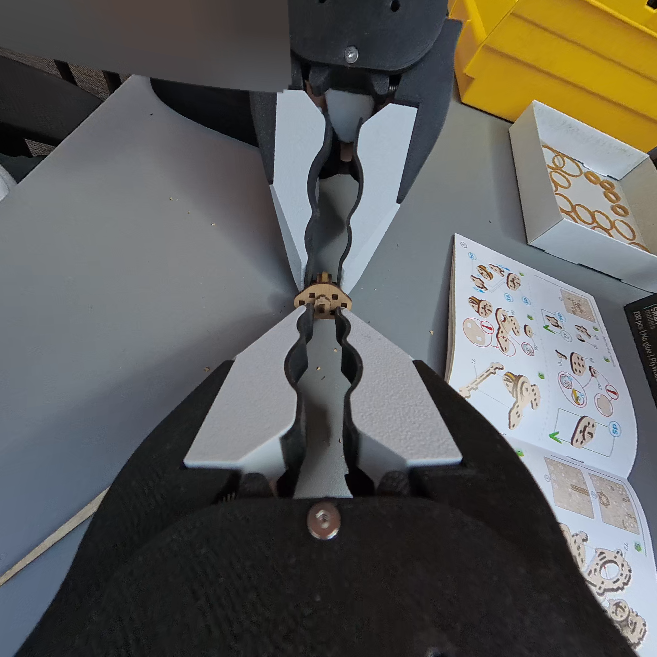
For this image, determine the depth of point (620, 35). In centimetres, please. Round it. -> Somewhere near 26 centimetres.
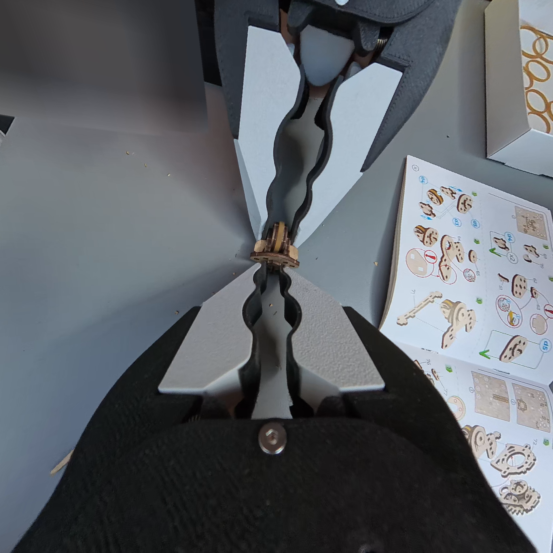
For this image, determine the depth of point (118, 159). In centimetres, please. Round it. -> Somewhere near 16 centimetres.
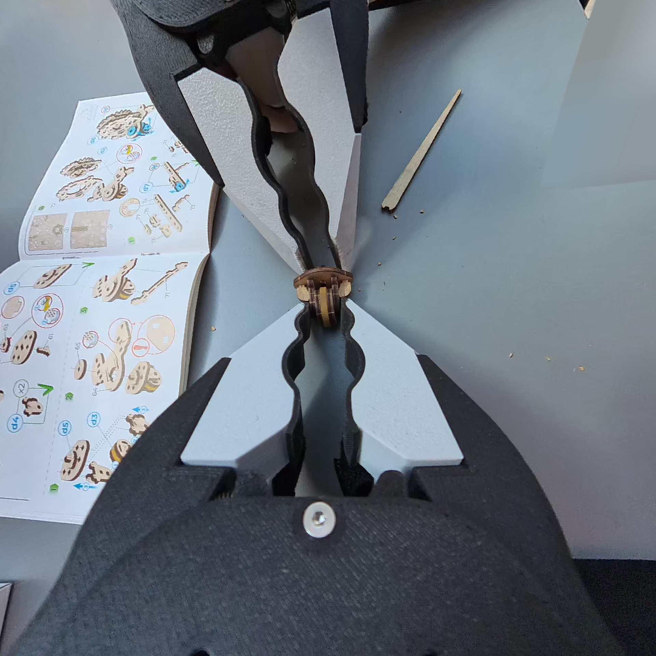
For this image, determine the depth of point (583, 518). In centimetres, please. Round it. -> Somewhere near 12 centimetres.
